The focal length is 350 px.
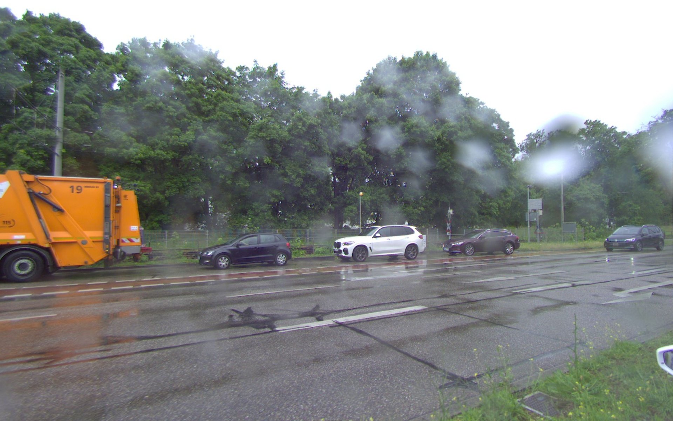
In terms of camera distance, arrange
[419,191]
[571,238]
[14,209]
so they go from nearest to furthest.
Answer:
[14,209] → [571,238] → [419,191]

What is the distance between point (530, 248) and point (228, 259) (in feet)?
66.6

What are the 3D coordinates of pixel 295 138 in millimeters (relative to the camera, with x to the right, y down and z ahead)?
(-3760, -6157, 29809)

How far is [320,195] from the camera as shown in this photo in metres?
32.7

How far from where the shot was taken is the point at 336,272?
55.5ft

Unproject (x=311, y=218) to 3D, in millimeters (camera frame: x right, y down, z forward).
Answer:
(-2604, 521, 32359)

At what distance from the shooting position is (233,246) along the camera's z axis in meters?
14.2

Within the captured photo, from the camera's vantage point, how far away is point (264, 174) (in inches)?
1421

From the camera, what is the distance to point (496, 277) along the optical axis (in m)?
9.49

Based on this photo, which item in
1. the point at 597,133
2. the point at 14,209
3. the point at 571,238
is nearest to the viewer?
the point at 14,209

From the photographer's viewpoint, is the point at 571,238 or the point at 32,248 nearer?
the point at 32,248

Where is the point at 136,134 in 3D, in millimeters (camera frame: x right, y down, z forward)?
(-16893, -6336, 28838)

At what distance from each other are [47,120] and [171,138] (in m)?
7.32

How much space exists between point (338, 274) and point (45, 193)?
1154 centimetres

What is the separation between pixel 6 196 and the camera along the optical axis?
1052 cm

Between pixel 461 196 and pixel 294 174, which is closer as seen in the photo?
pixel 294 174

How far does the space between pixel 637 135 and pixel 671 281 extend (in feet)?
119

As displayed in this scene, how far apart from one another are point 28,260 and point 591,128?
7470 cm

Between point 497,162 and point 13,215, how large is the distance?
45320 millimetres

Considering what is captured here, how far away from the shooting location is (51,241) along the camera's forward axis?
11.1 meters

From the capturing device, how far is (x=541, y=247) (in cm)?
2428

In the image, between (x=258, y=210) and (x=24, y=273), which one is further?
(x=258, y=210)

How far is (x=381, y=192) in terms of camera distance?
1381 inches
